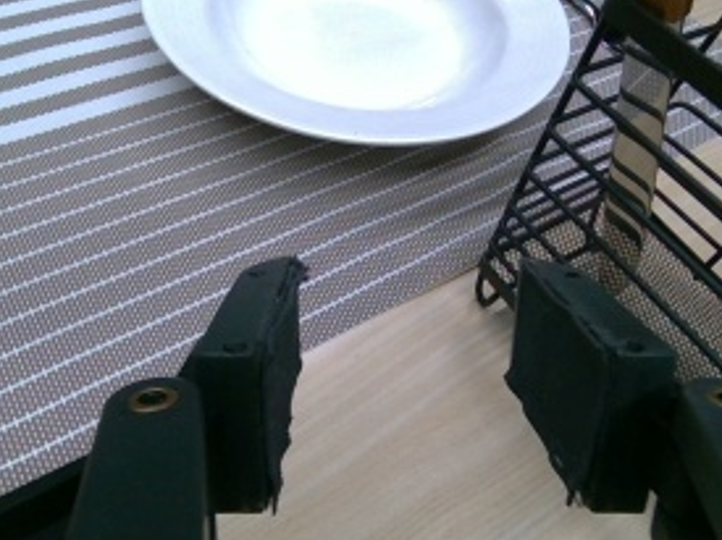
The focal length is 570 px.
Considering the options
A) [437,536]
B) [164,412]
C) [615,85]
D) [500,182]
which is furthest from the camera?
[615,85]

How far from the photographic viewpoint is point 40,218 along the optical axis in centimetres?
23.0

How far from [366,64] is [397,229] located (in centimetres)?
10.1

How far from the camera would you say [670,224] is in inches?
10.94

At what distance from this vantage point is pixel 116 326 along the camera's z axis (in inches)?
8.20

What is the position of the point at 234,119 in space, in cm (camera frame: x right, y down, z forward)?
(-6.0, -7.2, 27.3)

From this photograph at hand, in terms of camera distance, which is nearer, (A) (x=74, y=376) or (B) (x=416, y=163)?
(A) (x=74, y=376)

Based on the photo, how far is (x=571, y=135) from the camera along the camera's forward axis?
29.4 cm

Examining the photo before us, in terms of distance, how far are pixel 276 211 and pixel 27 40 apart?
166 millimetres

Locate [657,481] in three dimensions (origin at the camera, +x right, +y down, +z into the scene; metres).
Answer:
(0.040, 0.028, 0.075)

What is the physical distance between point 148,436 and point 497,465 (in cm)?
16.0

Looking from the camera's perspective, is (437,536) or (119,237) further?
(119,237)

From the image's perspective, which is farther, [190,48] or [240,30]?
[240,30]

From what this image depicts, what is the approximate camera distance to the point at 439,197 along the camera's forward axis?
0.261 m

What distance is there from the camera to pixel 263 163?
0.260 m

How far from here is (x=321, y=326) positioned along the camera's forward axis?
0.218 meters

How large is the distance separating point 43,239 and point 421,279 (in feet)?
0.498

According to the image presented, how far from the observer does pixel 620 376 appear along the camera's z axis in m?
0.073

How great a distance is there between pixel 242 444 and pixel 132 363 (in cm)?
14.1

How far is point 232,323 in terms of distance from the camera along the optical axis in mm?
83

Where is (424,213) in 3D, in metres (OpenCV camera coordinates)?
(0.028, -0.025, 0.255)

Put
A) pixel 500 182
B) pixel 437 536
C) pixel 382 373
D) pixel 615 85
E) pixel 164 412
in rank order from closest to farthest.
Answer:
pixel 164 412 → pixel 437 536 → pixel 382 373 → pixel 500 182 → pixel 615 85

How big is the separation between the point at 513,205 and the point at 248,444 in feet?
0.471
